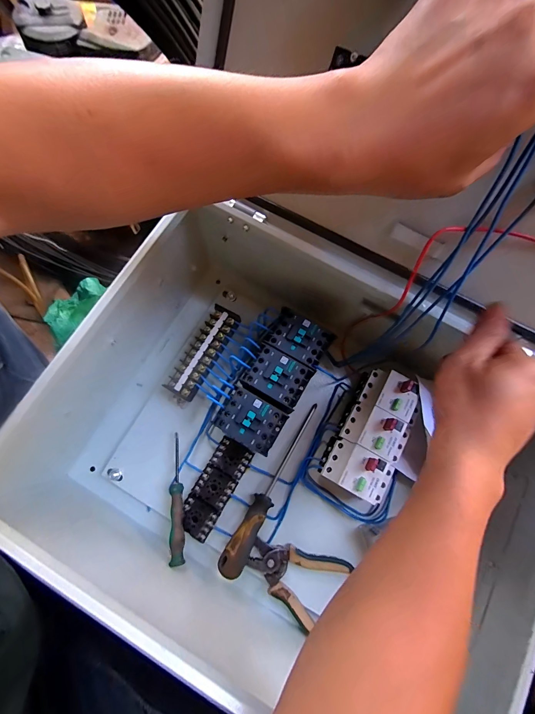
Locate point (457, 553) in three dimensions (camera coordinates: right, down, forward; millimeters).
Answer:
(123, 128, 192)

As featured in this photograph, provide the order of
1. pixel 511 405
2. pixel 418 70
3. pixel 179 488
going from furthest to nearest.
pixel 179 488, pixel 511 405, pixel 418 70

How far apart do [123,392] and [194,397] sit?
11.8cm

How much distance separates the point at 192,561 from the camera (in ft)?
1.32

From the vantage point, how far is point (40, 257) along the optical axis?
2.346 feet

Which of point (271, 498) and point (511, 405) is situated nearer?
point (511, 405)

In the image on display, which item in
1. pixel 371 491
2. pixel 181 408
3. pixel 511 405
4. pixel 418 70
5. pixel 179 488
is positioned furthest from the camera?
pixel 181 408

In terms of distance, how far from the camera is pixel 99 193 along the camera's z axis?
179 millimetres

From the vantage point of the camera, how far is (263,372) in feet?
1.21

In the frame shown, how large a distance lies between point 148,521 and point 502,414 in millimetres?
445

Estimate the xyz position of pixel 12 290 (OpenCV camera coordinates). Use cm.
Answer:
(-64.4, -16.8, 74.4)

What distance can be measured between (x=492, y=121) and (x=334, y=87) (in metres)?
0.08

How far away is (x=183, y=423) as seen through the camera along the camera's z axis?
44.4 centimetres

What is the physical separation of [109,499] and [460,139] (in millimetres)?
530

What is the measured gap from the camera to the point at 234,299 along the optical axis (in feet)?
1.62

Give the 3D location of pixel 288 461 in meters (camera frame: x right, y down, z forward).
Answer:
(0.030, 0.150, 0.424)

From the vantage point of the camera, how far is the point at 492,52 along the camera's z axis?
13.0 cm

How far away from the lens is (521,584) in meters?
0.27

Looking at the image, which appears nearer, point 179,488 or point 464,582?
point 464,582

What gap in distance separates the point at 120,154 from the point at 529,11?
19.6cm

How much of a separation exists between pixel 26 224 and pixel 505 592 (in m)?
0.50

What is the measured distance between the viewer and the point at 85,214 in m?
0.19

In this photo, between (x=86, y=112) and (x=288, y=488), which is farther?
(x=288, y=488)
